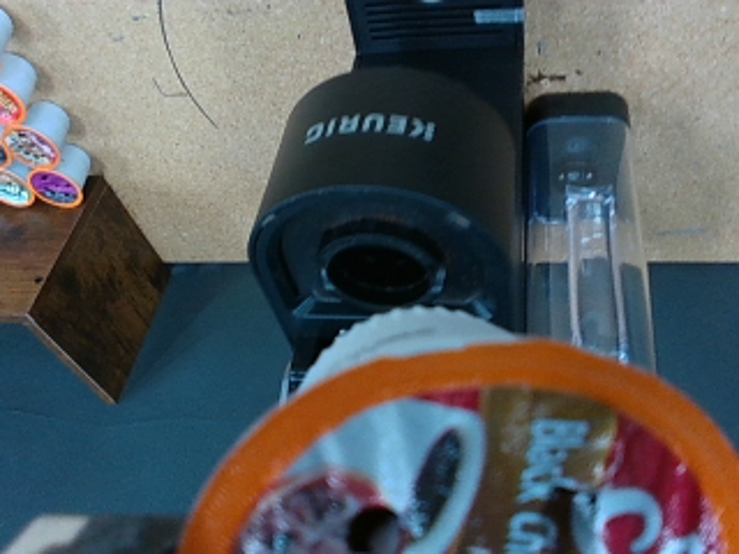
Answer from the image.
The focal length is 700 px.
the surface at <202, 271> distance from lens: 80.6 centimetres
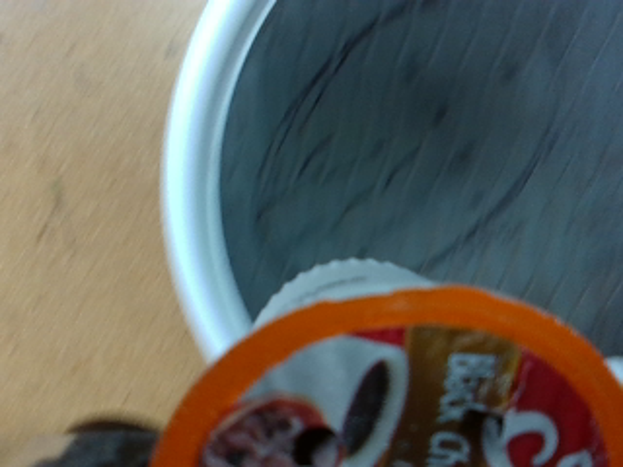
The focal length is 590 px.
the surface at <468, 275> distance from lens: 21.8 centimetres
